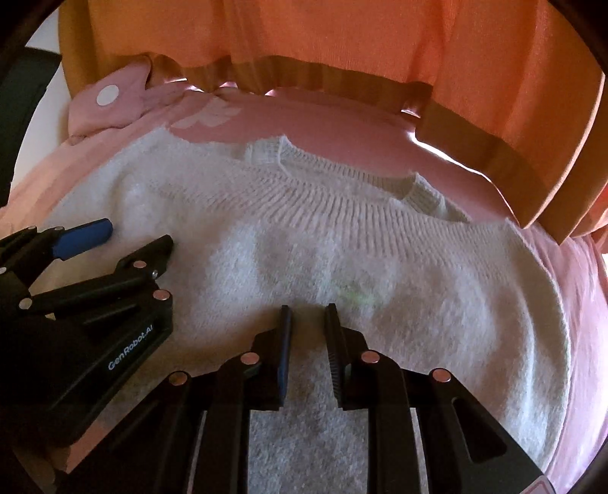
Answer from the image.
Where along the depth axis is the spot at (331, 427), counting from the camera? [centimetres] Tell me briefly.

Roughly 8.9 centimetres from the viewpoint.

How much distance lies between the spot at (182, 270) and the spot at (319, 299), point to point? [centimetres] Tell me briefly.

roughly 8.4 centimetres

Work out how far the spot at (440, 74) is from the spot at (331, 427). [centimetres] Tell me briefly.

Looks like 39.3 centimetres.

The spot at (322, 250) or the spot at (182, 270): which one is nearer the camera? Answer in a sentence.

It looks like the spot at (182, 270) is nearer.

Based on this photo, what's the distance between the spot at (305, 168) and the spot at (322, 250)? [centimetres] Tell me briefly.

Roughly 10.2 centimetres in a straight line.

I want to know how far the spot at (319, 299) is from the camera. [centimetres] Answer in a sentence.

It's 13.2 centimetres away.

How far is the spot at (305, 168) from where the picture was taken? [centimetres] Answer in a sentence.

The depth is 21.2 centimetres.

